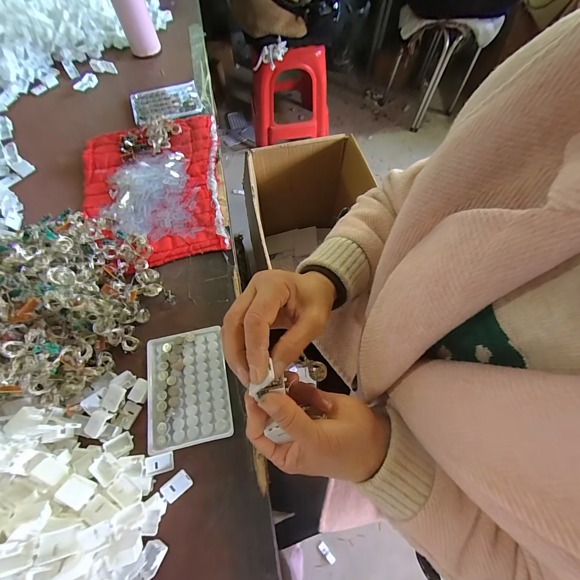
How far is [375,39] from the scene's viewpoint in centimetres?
157.4

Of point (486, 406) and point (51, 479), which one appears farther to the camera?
point (51, 479)

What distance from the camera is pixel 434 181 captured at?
21.0 centimetres

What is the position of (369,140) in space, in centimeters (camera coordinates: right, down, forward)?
(43.5, -82.1, 151.3)

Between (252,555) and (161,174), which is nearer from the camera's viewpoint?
(252,555)

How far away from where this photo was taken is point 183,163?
1.575 feet

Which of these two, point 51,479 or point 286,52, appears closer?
point 51,479

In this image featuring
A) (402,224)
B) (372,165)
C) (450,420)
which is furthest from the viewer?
(372,165)

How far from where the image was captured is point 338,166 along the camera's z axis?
939 millimetres

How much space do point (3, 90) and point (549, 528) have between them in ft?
3.253

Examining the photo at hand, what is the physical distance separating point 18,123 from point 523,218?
0.801 metres

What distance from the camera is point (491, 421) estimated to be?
175 mm

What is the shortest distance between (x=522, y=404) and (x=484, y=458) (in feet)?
0.173

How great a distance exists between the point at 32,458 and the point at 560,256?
43.7cm

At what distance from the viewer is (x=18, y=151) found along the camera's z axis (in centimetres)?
50.2

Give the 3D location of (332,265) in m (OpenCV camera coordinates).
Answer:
(0.044, -0.026, 0.284)

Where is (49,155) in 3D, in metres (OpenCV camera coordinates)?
(-0.438, -0.244, 0.500)

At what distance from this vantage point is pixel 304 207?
1.073 meters

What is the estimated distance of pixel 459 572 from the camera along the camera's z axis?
0.226 m

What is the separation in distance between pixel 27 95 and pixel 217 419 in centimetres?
78.0

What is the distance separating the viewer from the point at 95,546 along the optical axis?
0.770ft

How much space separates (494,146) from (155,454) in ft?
1.335

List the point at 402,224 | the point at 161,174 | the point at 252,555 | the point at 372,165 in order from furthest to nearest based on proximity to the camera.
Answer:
the point at 372,165
the point at 161,174
the point at 252,555
the point at 402,224
